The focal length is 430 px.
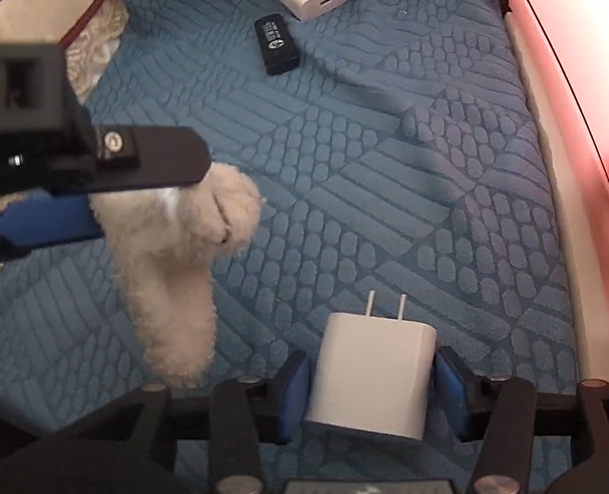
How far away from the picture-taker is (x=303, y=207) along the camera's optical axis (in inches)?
8.75

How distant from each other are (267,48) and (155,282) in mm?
222

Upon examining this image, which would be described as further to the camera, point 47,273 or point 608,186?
point 47,273

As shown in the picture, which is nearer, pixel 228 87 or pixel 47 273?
pixel 47 273

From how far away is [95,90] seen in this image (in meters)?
0.350

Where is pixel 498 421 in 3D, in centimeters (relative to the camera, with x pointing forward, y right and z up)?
(7.0, 3.5, -3.2)

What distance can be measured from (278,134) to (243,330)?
0.401 feet

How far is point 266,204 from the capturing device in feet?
0.755

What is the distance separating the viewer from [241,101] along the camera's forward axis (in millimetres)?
284

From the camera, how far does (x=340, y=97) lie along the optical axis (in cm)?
26.2

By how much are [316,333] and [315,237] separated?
4.9cm

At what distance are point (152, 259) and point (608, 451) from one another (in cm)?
14.3

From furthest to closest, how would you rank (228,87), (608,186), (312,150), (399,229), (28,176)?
(228,87), (312,150), (399,229), (608,186), (28,176)

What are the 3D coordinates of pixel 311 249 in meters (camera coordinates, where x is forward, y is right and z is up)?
(0.209, 0.003, -0.001)

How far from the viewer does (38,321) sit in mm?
230

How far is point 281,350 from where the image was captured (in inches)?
7.34

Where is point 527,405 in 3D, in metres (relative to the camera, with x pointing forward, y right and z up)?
(0.074, 0.043, -0.032)

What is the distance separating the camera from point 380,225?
0.678 feet

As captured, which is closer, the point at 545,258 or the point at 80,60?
the point at 545,258

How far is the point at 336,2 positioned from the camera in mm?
318

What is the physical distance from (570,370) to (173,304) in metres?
0.159

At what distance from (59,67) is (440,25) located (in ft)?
0.956

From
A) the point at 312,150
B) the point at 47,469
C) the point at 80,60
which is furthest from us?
the point at 80,60
